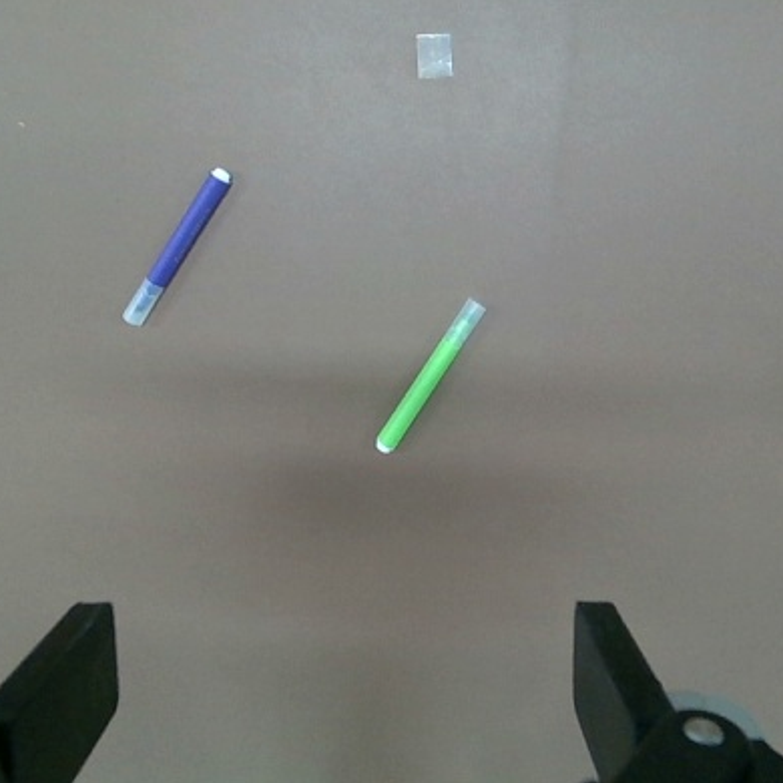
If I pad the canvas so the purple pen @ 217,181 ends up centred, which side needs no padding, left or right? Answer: Right
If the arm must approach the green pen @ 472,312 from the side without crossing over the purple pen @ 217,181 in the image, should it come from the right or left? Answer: Right
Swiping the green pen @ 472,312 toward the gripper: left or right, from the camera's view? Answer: Left
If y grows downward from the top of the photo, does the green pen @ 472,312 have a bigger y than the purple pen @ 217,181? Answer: Yes
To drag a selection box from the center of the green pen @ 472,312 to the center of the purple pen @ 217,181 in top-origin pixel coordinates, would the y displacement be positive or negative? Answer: Negative
